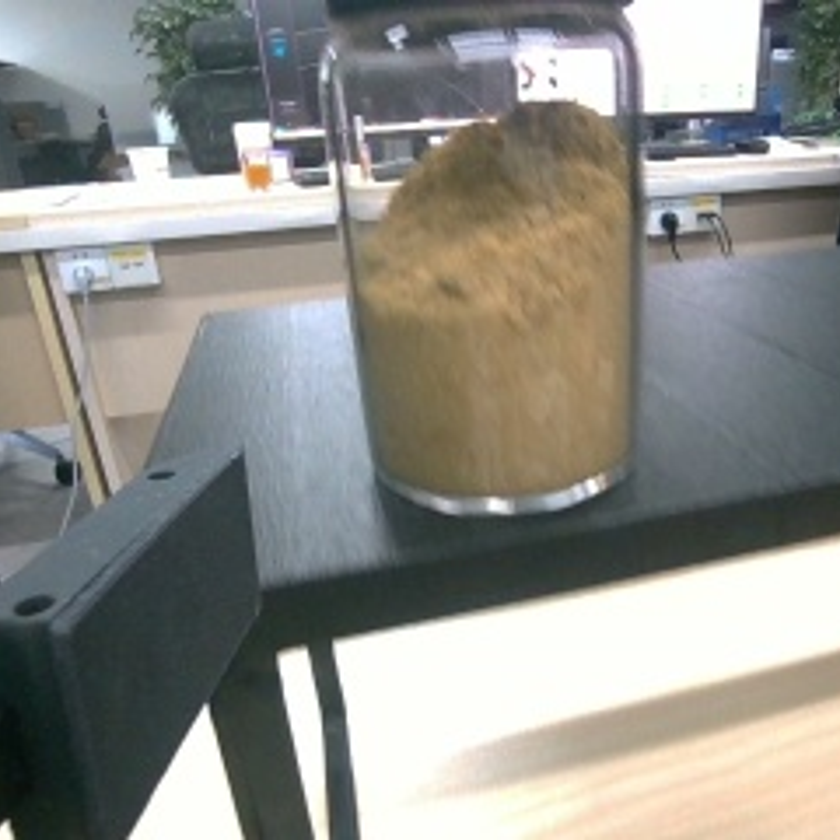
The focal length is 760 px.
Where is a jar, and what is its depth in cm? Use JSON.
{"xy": [481, 92], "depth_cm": 18.0}
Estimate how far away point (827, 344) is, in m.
0.320
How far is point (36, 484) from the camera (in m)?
2.093
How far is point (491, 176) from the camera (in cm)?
18.5
